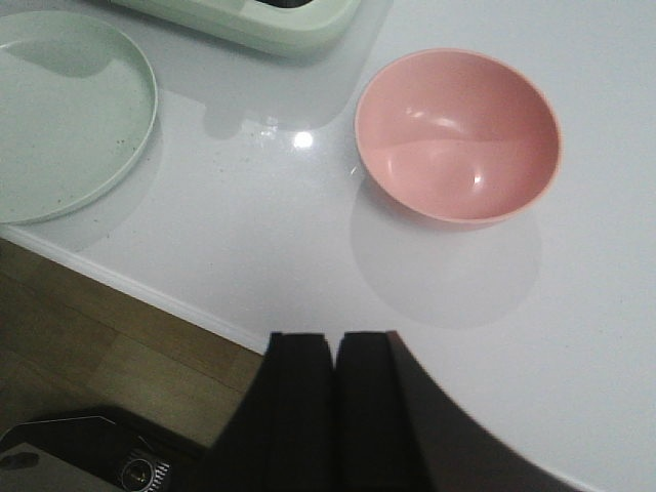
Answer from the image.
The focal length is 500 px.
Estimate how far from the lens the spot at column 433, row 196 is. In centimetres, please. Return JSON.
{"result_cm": 36.1}
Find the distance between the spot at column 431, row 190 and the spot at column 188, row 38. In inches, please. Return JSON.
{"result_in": 9.4}
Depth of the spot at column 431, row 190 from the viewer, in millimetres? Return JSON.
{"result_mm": 362}
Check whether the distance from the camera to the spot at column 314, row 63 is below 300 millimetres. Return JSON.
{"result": false}
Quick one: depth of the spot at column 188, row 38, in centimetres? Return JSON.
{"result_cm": 42.2}
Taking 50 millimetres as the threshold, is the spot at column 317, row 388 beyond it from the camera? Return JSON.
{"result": true}
